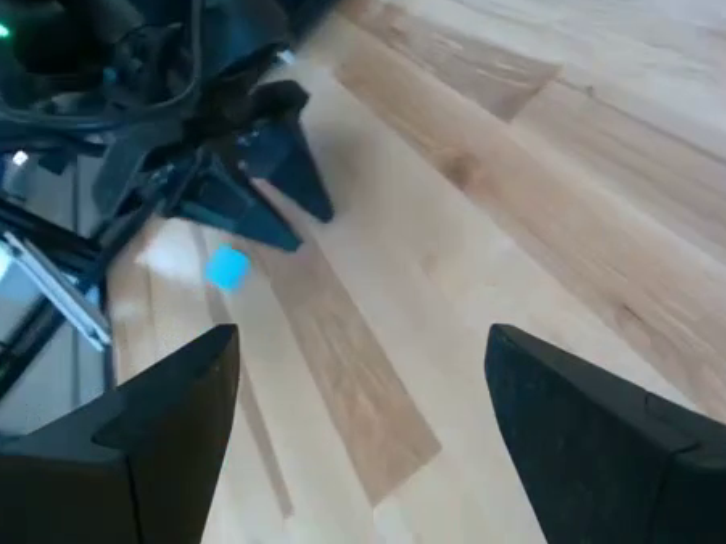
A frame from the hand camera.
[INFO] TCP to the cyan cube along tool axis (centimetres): 28.9
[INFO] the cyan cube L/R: left
